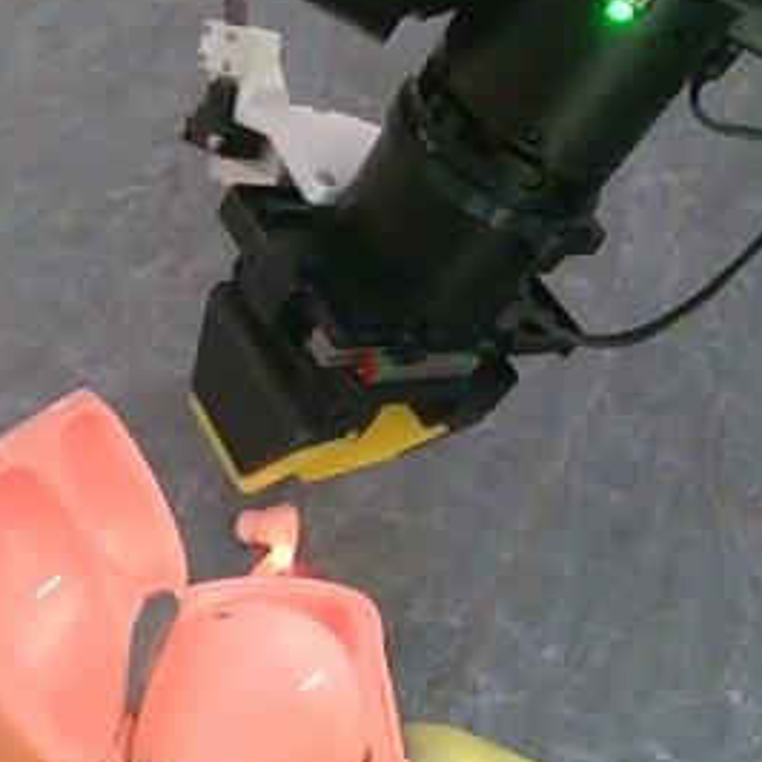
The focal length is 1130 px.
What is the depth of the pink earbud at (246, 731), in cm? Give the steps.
Actual size ≈ 1.5 cm
Edge pixels: (136, 731), (368, 731)
Apparent size = 368 - 136 = 232 px
Distance from the camera = focal length · actual size / apparent size = 1130 · 1.5 / 232 = 7.3 cm
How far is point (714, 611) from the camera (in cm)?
38.4
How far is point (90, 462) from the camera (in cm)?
10.5
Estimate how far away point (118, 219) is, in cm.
53.0
